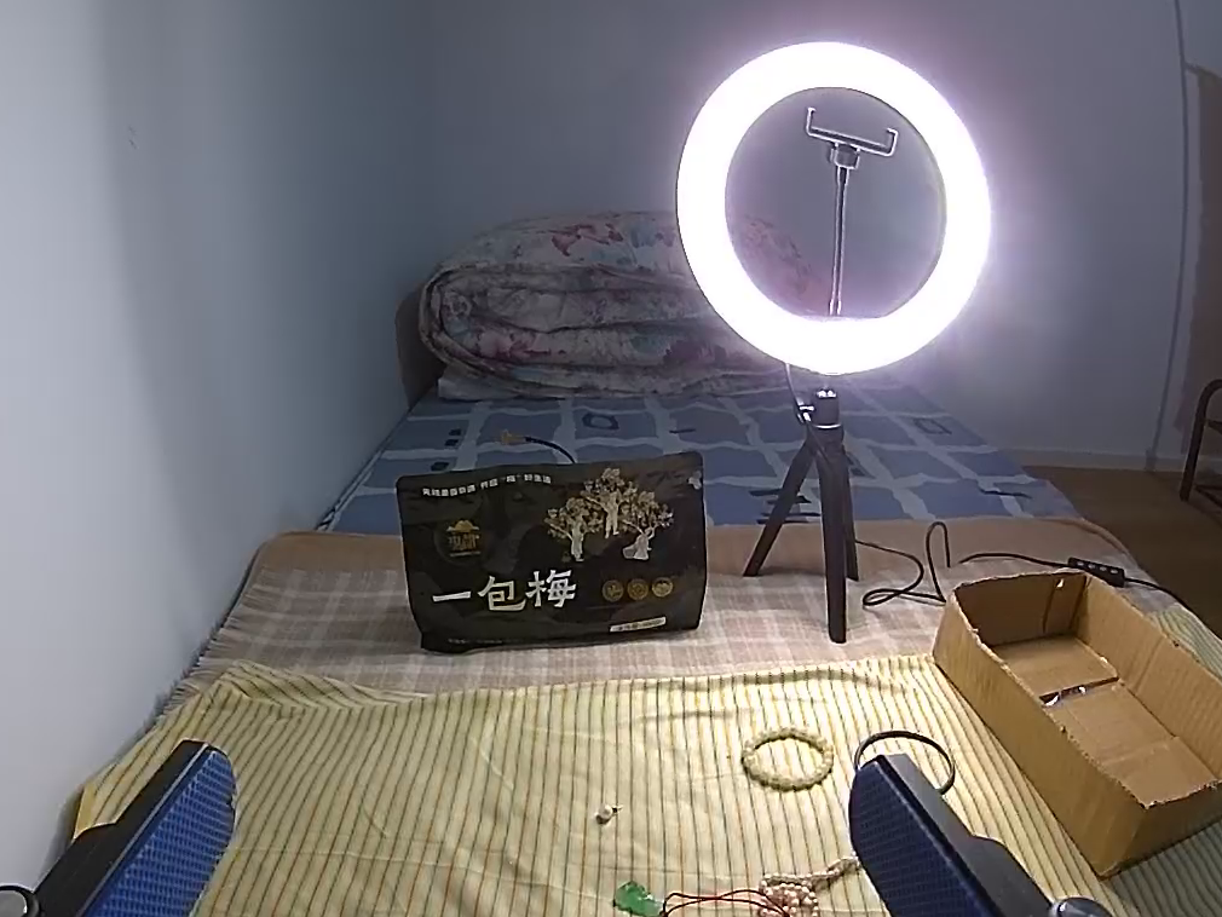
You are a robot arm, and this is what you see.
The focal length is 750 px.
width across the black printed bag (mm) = 143
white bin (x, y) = Not in the image.
